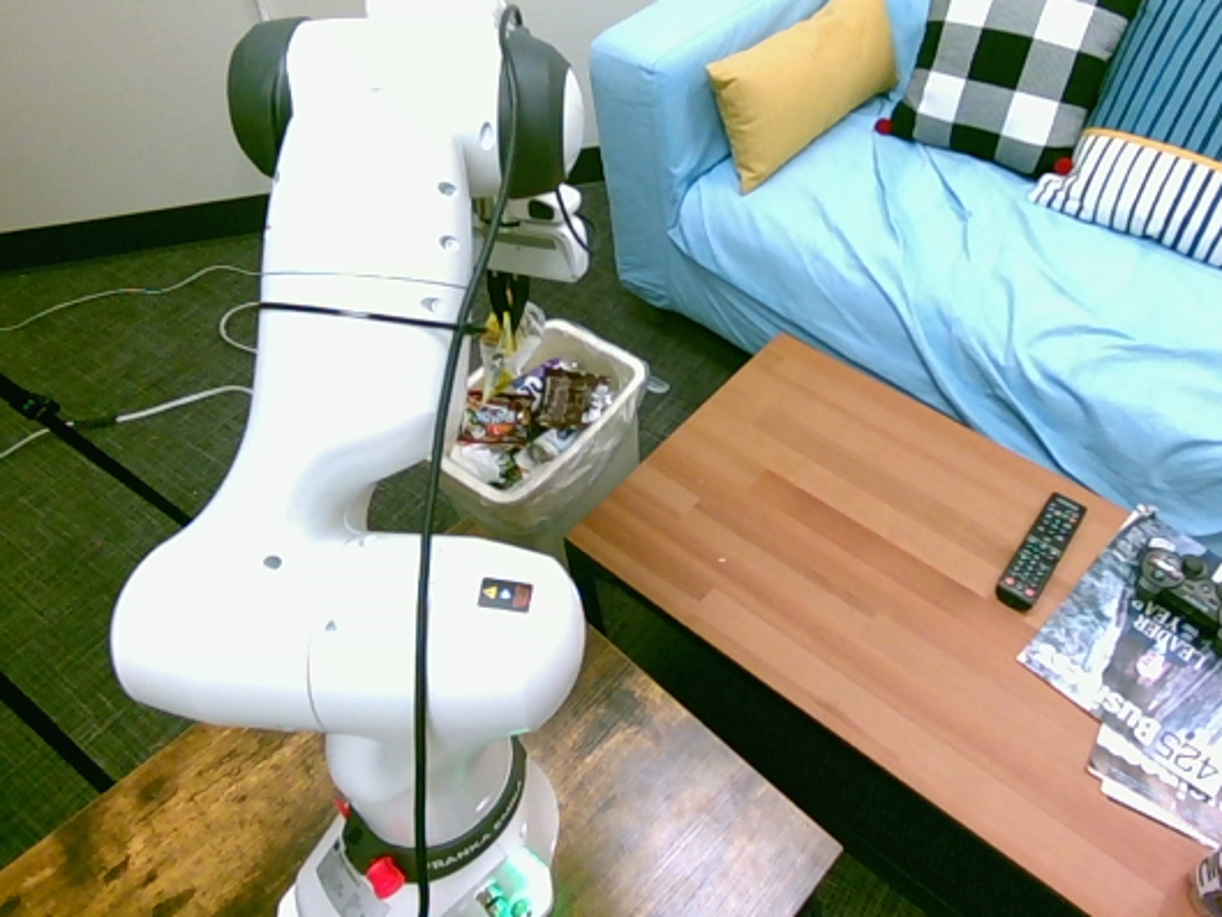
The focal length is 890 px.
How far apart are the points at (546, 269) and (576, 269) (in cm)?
4.1
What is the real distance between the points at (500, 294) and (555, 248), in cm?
11.1
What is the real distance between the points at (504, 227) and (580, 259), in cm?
9.8
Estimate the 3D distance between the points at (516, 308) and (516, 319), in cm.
1.7
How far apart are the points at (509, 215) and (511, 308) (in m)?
0.14
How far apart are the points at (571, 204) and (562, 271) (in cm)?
8.3
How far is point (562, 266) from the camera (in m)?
1.09
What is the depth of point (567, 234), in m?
1.06
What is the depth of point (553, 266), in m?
1.10
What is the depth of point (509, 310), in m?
1.15
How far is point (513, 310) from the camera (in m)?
1.15
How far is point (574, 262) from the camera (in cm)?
108.4
